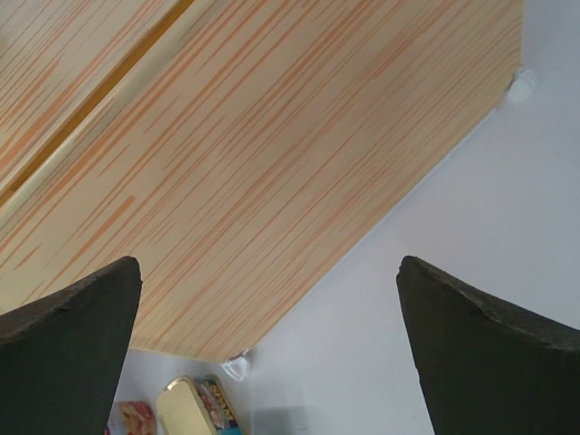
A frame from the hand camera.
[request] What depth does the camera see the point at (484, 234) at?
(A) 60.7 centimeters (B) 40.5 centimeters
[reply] (B) 40.5 centimeters
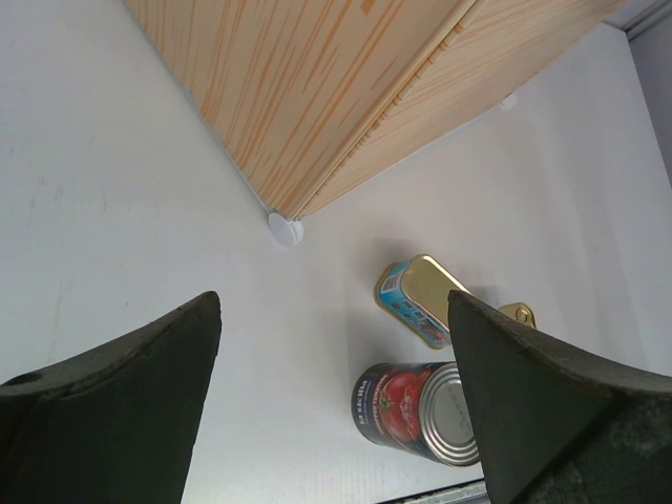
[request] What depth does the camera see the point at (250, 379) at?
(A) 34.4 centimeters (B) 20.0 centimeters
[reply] (A) 34.4 centimeters
